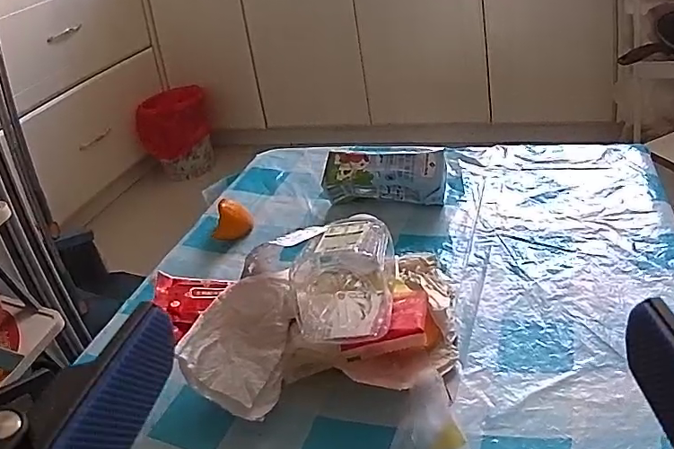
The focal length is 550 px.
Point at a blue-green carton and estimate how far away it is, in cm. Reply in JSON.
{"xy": [386, 176], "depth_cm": 56.0}
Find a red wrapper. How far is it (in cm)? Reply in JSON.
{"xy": [188, 294], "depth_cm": 38.5}
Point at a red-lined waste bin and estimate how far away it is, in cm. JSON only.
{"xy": [172, 127], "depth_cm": 161.6}
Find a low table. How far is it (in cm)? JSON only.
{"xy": [579, 271], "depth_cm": 44.3}
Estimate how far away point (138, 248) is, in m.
1.355
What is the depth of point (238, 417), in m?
0.341
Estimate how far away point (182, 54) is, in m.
1.755
